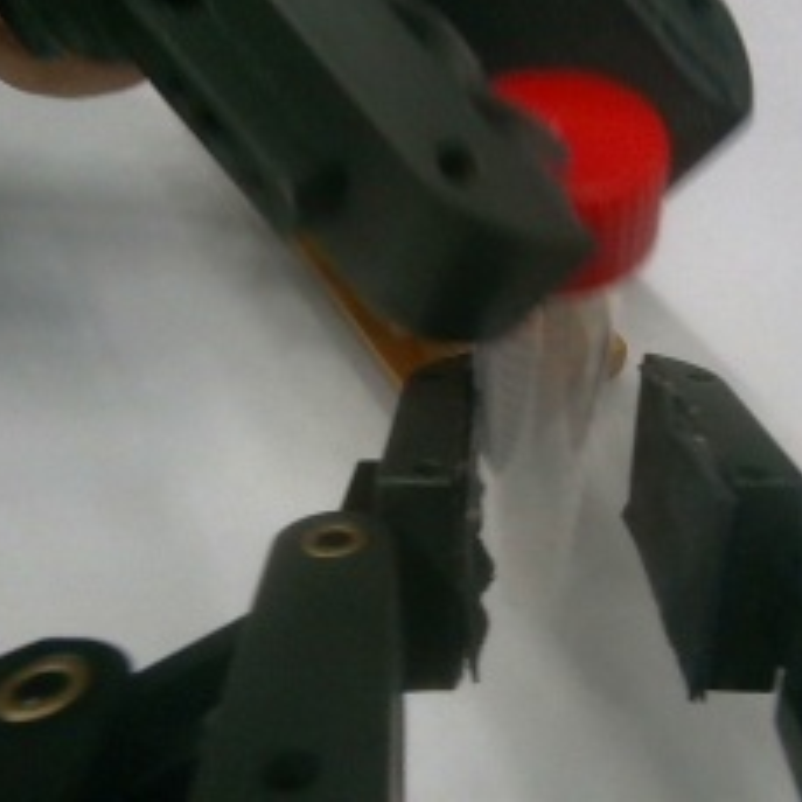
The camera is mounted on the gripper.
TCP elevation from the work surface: 11.2 centimeters
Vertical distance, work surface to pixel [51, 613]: 0.0 centimeters
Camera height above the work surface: 20.8 centimeters
